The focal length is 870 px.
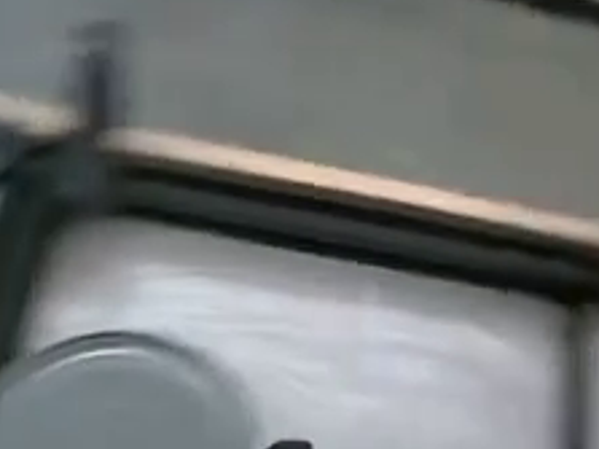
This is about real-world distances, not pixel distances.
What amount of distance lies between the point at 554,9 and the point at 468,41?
0.650ft

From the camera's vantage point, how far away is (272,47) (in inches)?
57.35

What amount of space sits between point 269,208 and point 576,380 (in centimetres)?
14.3

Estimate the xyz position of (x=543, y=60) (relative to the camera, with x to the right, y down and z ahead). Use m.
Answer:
(0.420, -0.280, 1.484)

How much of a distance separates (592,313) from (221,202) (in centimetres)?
16.0

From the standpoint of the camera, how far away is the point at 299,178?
0.370 metres

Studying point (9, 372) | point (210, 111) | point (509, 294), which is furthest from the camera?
point (210, 111)

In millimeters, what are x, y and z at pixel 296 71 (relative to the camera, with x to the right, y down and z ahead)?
(1, -241, 1438)

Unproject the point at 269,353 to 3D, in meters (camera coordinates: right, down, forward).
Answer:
(-0.011, 0.050, 0.337)

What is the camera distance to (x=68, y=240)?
35.4cm

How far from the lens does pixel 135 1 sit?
1478 mm

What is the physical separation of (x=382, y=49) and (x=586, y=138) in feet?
1.203

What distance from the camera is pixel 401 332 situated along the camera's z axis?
34.4 centimetres

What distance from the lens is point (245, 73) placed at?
142.9cm

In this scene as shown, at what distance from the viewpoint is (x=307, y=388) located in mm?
330

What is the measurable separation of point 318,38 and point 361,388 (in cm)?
119.8

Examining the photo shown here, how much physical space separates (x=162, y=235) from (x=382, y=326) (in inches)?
3.72

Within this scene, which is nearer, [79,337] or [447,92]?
[79,337]

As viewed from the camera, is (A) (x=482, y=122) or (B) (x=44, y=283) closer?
(B) (x=44, y=283)

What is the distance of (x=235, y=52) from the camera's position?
144.7cm

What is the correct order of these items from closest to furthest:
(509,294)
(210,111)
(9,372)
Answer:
1. (9,372)
2. (509,294)
3. (210,111)

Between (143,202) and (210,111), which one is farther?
(210,111)

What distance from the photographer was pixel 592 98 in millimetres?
1451
